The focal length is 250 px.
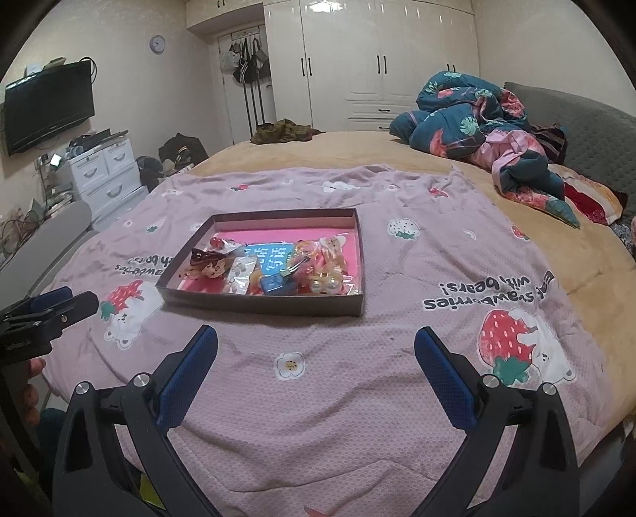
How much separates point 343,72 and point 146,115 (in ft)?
6.718

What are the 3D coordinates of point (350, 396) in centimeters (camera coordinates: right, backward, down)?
(3.3, -20.5, 12.9)

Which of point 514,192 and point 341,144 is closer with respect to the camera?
point 514,192

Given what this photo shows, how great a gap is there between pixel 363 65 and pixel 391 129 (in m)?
1.432

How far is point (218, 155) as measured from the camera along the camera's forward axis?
1281mm

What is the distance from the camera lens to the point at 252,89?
2646 mm

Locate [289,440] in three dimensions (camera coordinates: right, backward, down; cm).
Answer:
(-2.3, -17.3, 15.8)

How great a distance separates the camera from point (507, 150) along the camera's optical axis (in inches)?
24.46

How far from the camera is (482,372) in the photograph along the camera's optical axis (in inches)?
7.76

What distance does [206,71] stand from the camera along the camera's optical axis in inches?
91.38

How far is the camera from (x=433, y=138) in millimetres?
966

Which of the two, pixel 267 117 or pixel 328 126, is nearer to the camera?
pixel 328 126

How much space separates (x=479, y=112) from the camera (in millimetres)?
792

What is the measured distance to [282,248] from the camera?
425 millimetres

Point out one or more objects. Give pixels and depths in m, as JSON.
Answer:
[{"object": "lumpy quilt", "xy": [468, 115], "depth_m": 0.796}, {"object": "tan sheet", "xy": [357, 151], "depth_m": 1.033}]

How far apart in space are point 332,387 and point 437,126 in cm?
119.8

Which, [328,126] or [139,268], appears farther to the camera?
[328,126]
